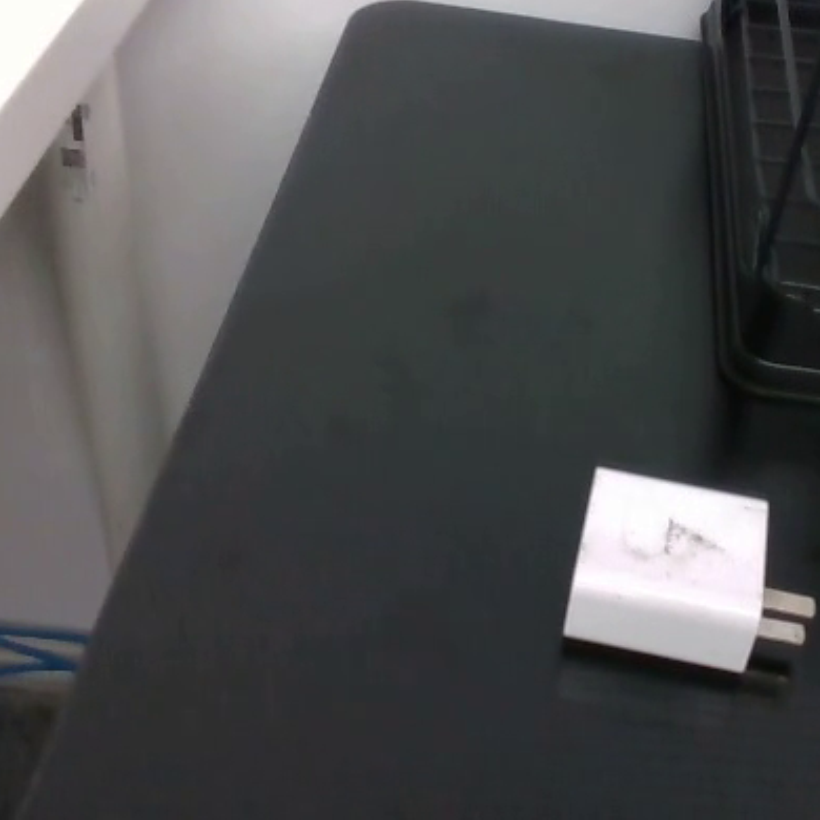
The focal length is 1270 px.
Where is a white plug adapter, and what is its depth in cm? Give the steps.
Location: (669, 570)
Edges: (679, 664), (714, 490)
Apparent size = √((714 - 679)² + (664 - 490)²) = 177 px
True size ≈ 5.2 cm
Depth = focal length · true size / apparent size = 1270 · 5.2 / 177 = 37.3 cm
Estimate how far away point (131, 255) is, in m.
0.780
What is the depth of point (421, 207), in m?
0.529
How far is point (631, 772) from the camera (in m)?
0.336
